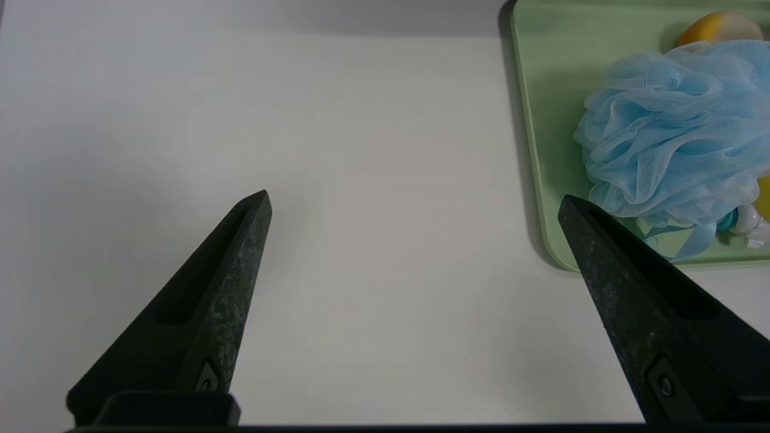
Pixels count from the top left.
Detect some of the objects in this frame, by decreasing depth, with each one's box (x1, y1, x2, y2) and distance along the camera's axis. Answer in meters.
1. green plastic tray: [511, 0, 770, 271], 0.365 m
2. yellow object: [677, 11, 763, 46], 0.347 m
3. yellow object: [754, 176, 770, 221], 0.307 m
4. blue mesh bath sponge: [574, 40, 770, 231], 0.247 m

